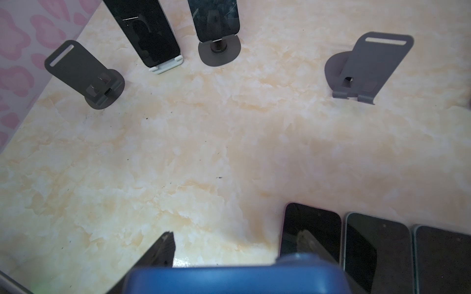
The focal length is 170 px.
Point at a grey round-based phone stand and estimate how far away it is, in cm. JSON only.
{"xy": [218, 52], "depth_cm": 31.6}
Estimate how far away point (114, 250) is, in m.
0.244
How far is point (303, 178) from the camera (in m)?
0.238
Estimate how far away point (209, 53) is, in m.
0.321
